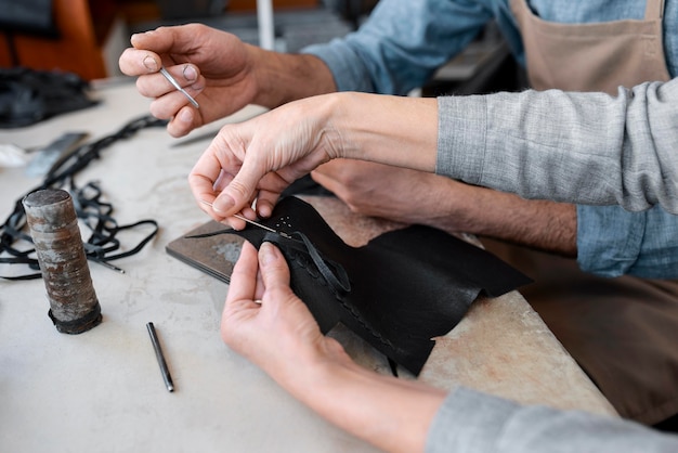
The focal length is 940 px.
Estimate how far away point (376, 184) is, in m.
0.970
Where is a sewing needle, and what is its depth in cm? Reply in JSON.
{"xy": [252, 222], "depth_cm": 86.9}
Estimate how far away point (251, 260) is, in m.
0.832
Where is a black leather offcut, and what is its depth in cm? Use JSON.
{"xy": [383, 279], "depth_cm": 86.7}
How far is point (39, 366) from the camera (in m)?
0.794
